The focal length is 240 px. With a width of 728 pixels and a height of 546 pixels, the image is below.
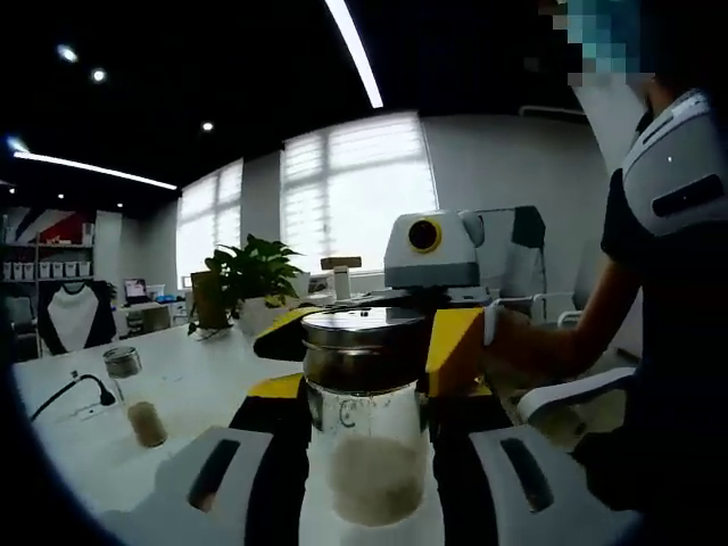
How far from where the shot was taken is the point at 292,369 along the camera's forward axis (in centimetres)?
45.7

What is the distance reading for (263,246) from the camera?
0.84 metres

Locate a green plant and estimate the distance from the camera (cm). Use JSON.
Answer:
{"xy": [245, 279], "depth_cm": 78.7}

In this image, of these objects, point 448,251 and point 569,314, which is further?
point 569,314

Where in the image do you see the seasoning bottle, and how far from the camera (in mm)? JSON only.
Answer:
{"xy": [364, 427], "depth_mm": 74}

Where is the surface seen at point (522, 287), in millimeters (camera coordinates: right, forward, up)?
(1262, 1708, -142)

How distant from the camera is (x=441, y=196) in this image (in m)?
2.15

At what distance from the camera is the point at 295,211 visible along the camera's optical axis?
2577 mm

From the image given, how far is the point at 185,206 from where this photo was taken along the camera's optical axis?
3.08m

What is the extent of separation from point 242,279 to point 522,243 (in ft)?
6.60

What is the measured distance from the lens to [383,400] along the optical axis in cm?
7.5

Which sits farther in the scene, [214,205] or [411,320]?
[214,205]

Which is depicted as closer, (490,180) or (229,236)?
(490,180)

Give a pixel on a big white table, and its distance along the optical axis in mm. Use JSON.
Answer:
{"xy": [216, 387], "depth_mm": 341}

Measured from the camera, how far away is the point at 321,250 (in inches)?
98.64

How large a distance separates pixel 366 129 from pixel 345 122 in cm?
29.9

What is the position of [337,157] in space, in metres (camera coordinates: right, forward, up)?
(-0.382, 2.449, 1.258)

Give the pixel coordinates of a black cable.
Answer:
(107, 398)

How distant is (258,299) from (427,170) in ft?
6.78

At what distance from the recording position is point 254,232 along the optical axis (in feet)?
8.70

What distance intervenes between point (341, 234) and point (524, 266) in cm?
179.0
